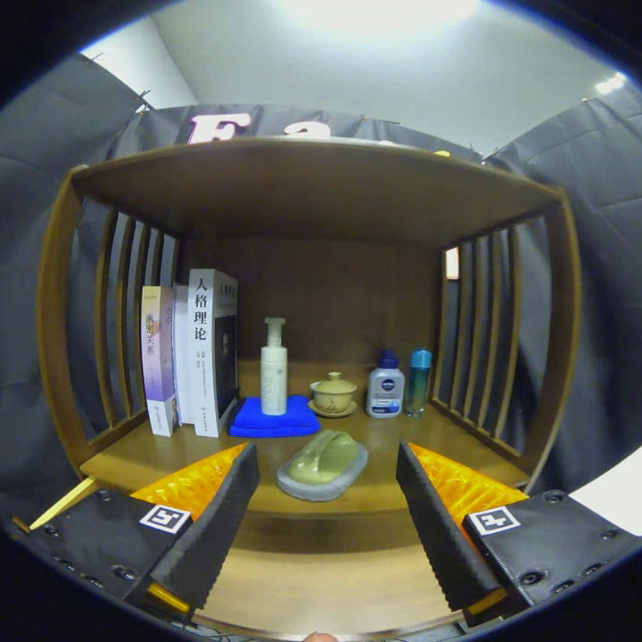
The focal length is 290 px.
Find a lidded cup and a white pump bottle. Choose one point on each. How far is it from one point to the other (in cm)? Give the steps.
Lidded cup: pixel (333, 394), depth: about 46.2 cm
White pump bottle: pixel (275, 370), depth: about 44.3 cm
Gap in the image plane: about 10.3 cm
Depth gap = 46.2 - 44.3 = 1.9 cm
Distance = sqrt(gap in the image plane^2 + depth gap^2) = sqrt(10.3^2 + 1.9^2) = 10.5 cm
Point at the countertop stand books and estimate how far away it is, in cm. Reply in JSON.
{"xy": [201, 356], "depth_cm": 35.6}
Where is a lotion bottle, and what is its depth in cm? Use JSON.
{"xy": [385, 388], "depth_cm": 47.5}
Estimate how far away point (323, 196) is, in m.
0.317
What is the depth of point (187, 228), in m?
0.428
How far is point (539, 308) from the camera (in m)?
0.841
